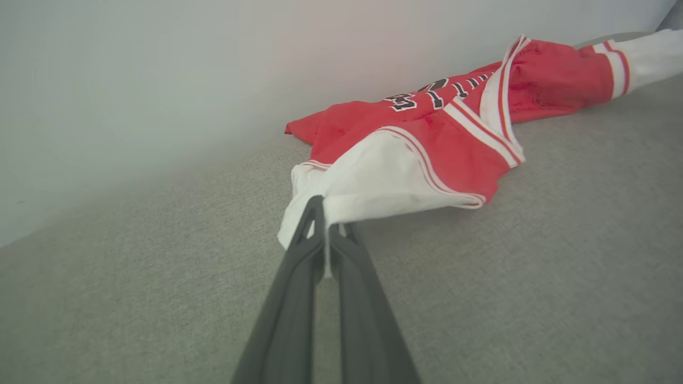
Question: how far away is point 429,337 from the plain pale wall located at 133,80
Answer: 0.420 m

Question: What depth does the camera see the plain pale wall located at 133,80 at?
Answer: 0.320 m

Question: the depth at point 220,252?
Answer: 0.197 m

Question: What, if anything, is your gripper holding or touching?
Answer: The gripper is pinching a white part of a red and white garment.

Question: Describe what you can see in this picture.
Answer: A dark two-fingered gripper grasps the white part of a crumpled red and white garment with lettering, lying on a grey fabric-like surface by a pale wall.

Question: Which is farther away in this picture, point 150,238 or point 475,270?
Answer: point 150,238

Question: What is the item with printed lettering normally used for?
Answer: Wearing as clothing

